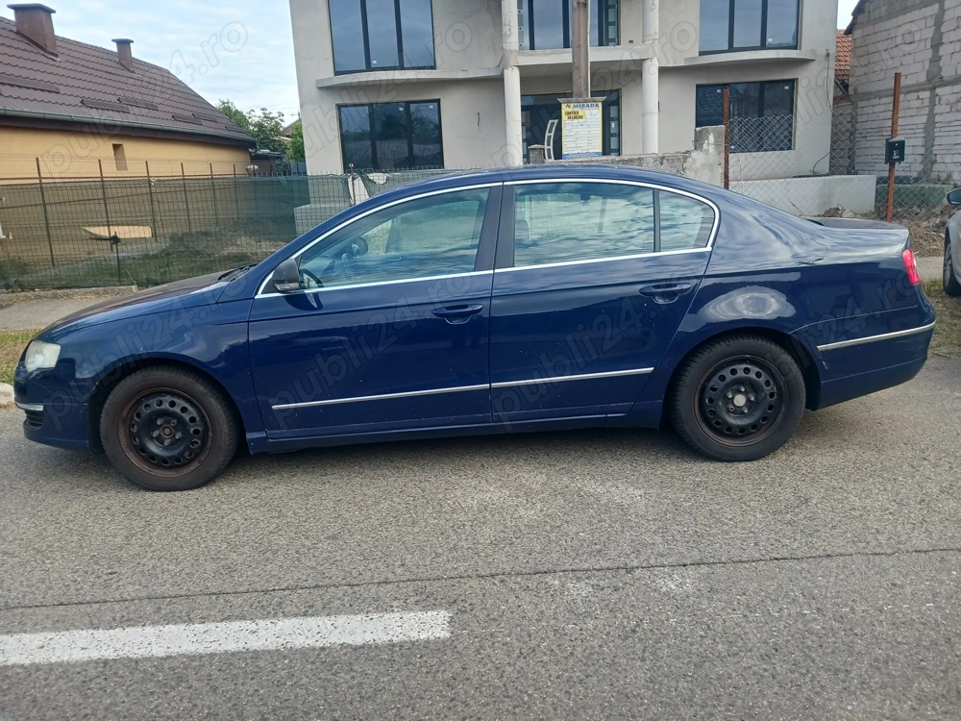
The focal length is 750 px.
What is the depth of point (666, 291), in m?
3.35
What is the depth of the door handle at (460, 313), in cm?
339.2
